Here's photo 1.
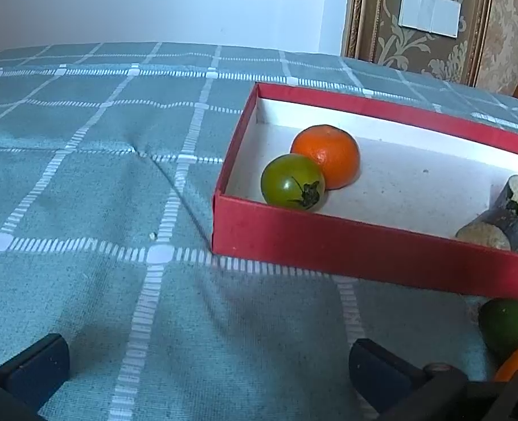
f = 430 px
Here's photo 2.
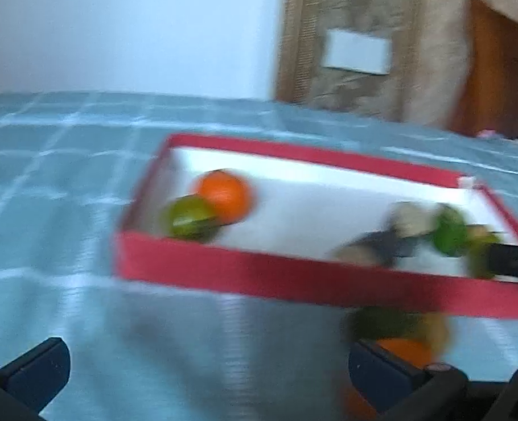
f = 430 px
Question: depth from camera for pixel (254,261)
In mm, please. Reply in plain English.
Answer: From the lens, pixel (254,261) is about 230 millimeters away.

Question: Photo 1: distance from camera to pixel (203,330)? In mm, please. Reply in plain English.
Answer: The image puts pixel (203,330) at a depth of 167 millimeters.

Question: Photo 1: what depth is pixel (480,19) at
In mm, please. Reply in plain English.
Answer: In camera coordinates, pixel (480,19) has a depth of 884 millimeters.

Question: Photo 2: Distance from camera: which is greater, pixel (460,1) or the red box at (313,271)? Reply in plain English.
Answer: Ranking pixel (460,1) and the red box at (313,271) by depth, the farther comes out as pixel (460,1).

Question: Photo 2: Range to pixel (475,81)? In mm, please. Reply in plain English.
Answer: Pixel (475,81) appears at a camera distance of 1105 millimeters.

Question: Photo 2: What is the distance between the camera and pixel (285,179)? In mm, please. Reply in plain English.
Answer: From the lens, pixel (285,179) is about 406 millimeters away.

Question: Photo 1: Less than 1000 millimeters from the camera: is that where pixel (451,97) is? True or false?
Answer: True.

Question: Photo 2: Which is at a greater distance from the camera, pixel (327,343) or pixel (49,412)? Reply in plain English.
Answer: Comparing how far pixel (327,343) and pixel (49,412) are from the camera, the farther is pixel (327,343).

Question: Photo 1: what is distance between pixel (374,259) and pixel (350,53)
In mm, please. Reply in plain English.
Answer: A straight line from pixel (374,259) to pixel (350,53) would be 734 millimeters long.

